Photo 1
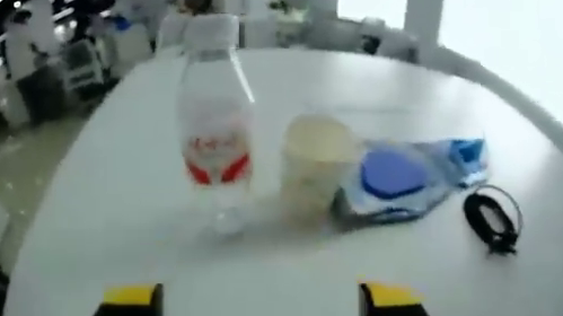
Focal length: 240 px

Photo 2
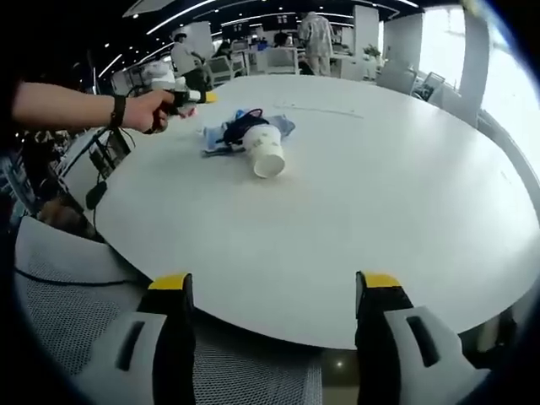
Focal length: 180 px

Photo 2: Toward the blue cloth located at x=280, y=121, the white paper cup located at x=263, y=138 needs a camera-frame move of 3.4 centimetres to the right, 8.7 centimetres up and 11.7 centimetres forward.
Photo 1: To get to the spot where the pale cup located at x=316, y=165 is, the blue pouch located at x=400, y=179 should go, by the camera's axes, 12.9 centimetres to the left, 0.7 centimetres up and 7.7 centimetres back.
